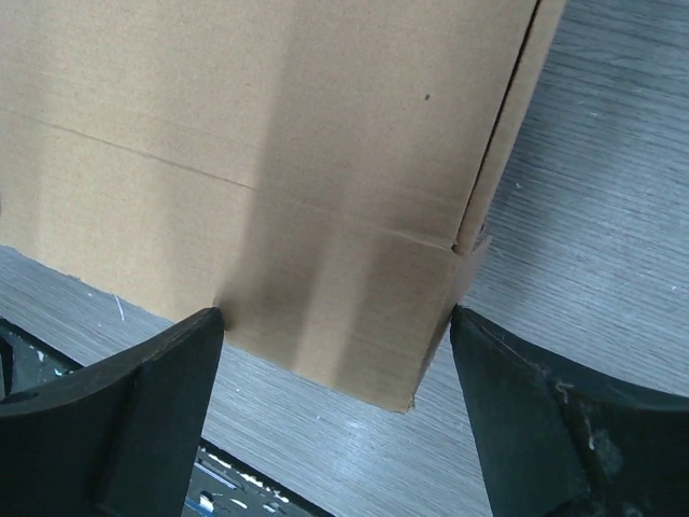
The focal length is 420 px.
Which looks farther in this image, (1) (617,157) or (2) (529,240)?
(2) (529,240)

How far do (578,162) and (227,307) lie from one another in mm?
141

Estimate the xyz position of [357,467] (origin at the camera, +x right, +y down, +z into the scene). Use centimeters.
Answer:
(1.1, 12.2, 25.1)

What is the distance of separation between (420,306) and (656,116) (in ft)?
0.360

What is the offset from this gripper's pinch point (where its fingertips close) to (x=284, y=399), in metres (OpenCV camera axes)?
(-0.030, 0.064, 0.105)

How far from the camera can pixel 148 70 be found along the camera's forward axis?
0.134 m

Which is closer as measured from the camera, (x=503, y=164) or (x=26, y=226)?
(x=503, y=164)

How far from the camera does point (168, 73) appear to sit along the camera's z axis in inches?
5.18

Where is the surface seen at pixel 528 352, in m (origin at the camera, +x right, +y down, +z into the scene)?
(0.044, 0.021, 0.099)

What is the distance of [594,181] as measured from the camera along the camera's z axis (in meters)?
0.159

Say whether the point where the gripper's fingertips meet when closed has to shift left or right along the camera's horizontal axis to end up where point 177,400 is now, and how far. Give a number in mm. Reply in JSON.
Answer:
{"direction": "left", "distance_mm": 40}

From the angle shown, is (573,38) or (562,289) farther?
(562,289)

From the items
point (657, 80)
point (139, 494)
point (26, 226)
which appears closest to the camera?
point (139, 494)

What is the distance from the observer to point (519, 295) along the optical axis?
184mm

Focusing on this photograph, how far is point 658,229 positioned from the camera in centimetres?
15.7

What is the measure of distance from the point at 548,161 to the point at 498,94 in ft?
0.236

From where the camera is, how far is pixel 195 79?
0.130m

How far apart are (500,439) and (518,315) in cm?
9.3

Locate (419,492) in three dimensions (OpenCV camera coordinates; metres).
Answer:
(0.046, 0.131, 0.240)

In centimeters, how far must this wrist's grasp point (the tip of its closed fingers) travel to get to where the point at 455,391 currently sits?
9.8

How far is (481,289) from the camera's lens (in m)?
0.189

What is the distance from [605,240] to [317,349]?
0.120 meters

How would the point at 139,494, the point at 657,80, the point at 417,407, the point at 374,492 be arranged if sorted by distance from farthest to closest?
the point at 374,492 → the point at 417,407 → the point at 657,80 → the point at 139,494

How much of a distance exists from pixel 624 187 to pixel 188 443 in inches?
6.80

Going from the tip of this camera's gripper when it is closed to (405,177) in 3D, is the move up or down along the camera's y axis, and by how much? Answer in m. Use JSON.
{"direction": "up", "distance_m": 0.042}

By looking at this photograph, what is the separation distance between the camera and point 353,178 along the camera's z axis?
0.122 meters

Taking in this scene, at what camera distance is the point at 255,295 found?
0.144m
